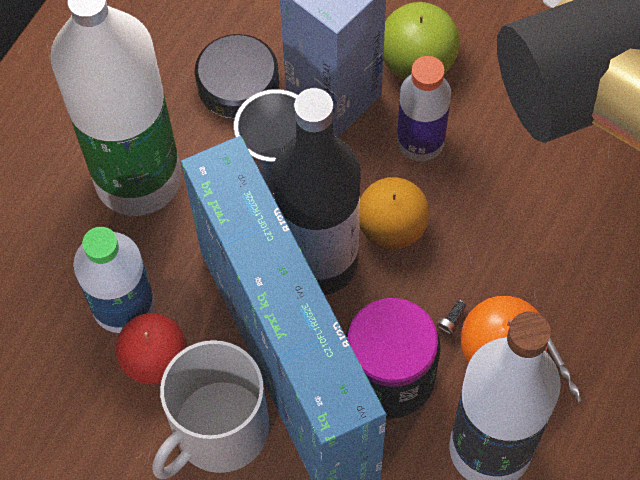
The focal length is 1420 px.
<question>Order the spot at pixel (133, 211) and the spot at pixel (527, 73) by distance to the camera: which is closest? Use a full sentence.</question>
<answer>Out of the spot at pixel (133, 211) and the spot at pixel (527, 73), closest to the camera is the spot at pixel (527, 73).</answer>
<question>Give an estimate of the distance between the spot at pixel (553, 451) and the spot at pixel (587, 15). Measure in metres. Use a full sentence.</question>
<answer>As the crow flies, the spot at pixel (553, 451) to the spot at pixel (587, 15) is 0.44 m.</answer>
<question>Of the spot at pixel (553, 451) and the spot at pixel (587, 15), is the latter farther from the camera? Answer yes or no.</question>
<answer>no</answer>
<question>Give the depth of the jar at (396, 353) relative to the camera. Measure in metres. Use a full sentence.</question>
<answer>The distance from the camera to the jar at (396, 353) is 1.23 m.</answer>
<question>what is distance of the bottle at (320, 192) to the camera
Measure in metres. Tell me briefly.</question>
<answer>The depth of the bottle at (320, 192) is 1.18 m.</answer>
<question>Where along the depth axis is the spot at pixel (94, 124), counting from the camera in metres? Use a full sentence.</question>
<answer>From the look of it, the spot at pixel (94, 124) is 1.24 m from the camera.</answer>
<question>Measure the bottle at (320, 192) to the jar at (396, 353), straight line. Measure in metres. Use a full sentence.</question>
<answer>The vector from the bottle at (320, 192) to the jar at (396, 353) has a length of 0.16 m.</answer>
<question>camera to the spot at pixel (297, 230) distance pls
Measure in metres. Use a full sentence.</question>
<answer>The spot at pixel (297, 230) appears at a camera distance of 1.24 m.</answer>
